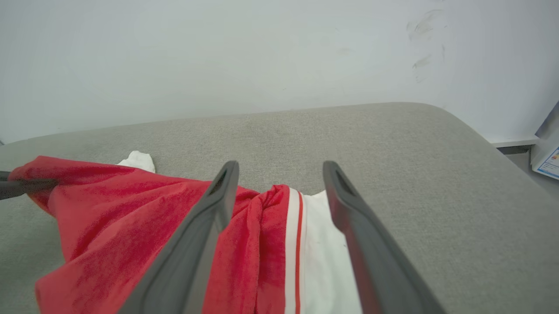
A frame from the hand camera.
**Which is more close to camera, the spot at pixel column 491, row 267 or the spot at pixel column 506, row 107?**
spot at pixel column 491, row 267

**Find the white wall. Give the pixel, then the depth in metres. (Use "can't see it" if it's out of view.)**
column 262, row 57, 0.551 m

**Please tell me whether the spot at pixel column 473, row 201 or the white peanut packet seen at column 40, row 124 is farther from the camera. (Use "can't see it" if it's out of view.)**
can't see it

